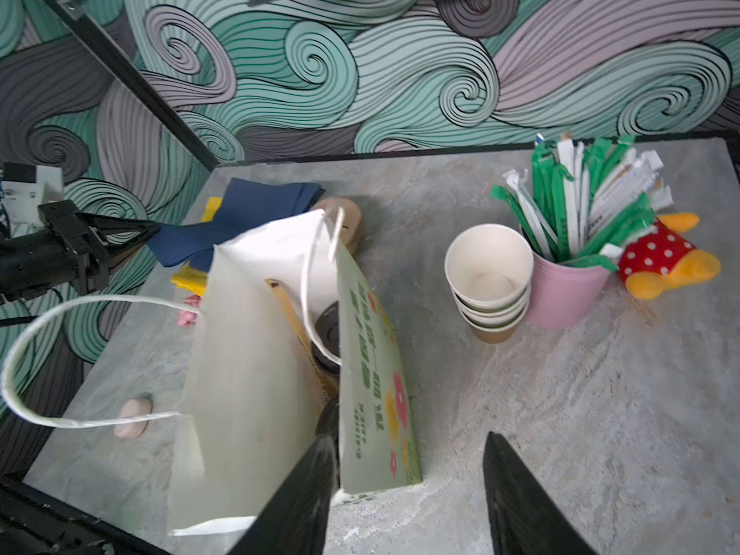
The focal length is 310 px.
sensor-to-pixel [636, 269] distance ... 14.3 inches
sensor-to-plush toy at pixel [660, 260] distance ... 13.8 inches
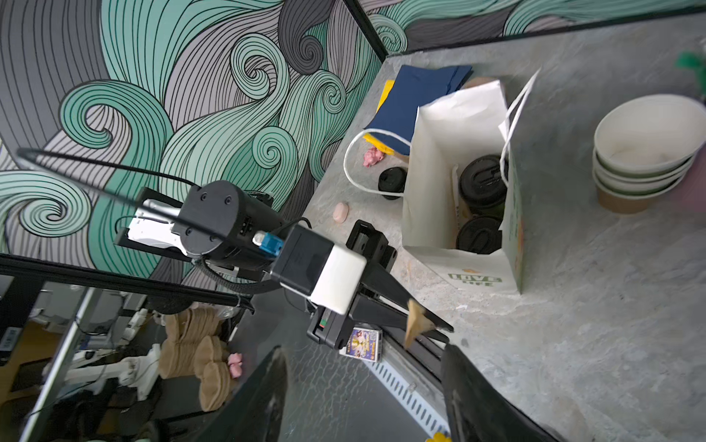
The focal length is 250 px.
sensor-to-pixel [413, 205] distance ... 13.6 inches
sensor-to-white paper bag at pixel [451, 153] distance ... 17.6 inches
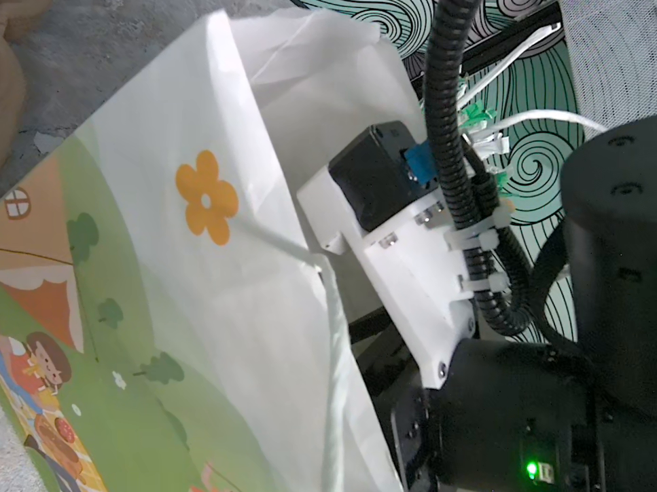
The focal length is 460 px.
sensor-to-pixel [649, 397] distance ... 4.6 inches
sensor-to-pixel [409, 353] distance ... 6.9 inches
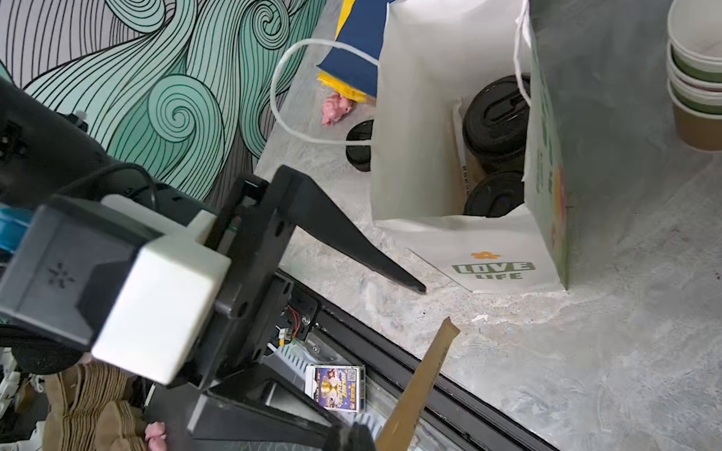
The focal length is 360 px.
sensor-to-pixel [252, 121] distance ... 35.4 inches
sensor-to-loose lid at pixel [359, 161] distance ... 25.8 inches
